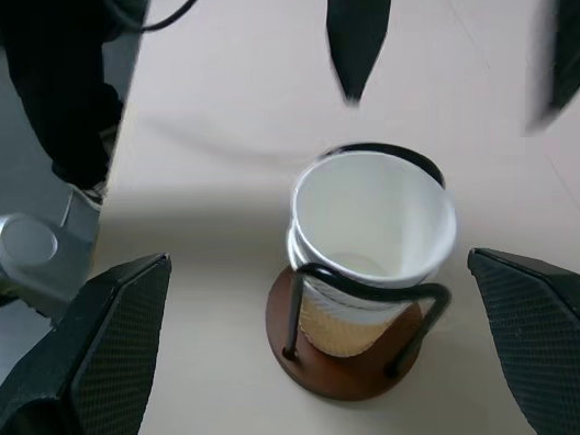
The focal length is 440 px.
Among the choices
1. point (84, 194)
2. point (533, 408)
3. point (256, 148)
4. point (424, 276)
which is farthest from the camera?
point (84, 194)

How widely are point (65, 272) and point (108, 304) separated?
1.519 ft

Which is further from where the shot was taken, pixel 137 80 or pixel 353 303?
pixel 137 80

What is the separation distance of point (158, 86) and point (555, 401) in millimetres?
464

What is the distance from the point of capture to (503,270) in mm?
91

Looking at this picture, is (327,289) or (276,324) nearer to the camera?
(327,289)

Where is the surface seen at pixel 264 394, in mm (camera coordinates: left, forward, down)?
(17, 278, 114)

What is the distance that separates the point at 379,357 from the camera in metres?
0.29

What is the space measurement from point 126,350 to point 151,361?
14 millimetres

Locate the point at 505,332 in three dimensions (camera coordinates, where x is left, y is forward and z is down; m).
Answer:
(-0.044, 0.091, 0.024)

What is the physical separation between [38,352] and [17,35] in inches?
40.10

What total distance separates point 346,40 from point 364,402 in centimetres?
22.2

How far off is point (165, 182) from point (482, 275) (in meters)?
0.32

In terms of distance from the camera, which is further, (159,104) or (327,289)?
(159,104)

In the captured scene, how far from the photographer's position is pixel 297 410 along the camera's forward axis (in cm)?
27.4

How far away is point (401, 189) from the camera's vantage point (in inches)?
9.14

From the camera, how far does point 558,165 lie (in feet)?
1.40

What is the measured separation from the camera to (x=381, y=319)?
228mm

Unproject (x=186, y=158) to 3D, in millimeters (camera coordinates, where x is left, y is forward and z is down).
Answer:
(98, 400, -56)

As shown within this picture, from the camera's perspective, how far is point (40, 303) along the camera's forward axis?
1.464 feet

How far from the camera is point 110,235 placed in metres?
0.34

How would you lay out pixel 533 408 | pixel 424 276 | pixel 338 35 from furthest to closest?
pixel 424 276, pixel 338 35, pixel 533 408

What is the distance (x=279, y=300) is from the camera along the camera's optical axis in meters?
0.32
